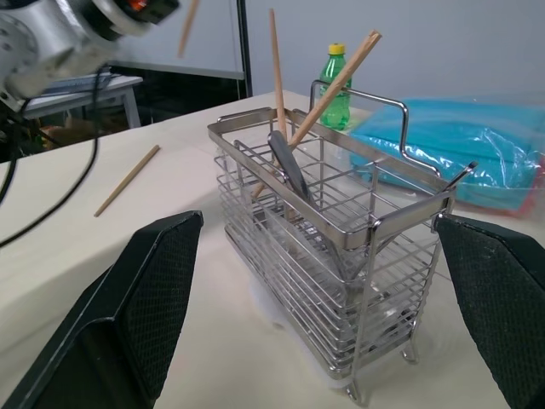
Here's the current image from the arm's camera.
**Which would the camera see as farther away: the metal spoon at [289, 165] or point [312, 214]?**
The metal spoon at [289, 165] sits farther back.

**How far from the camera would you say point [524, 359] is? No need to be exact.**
I'd say 0.06 m.

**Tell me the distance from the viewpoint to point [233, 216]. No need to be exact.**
Approximately 0.34 m.

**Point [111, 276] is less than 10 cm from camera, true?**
Yes.

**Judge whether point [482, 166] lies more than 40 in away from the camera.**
No.

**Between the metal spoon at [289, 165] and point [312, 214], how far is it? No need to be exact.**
About 0.05 m, straight-line.

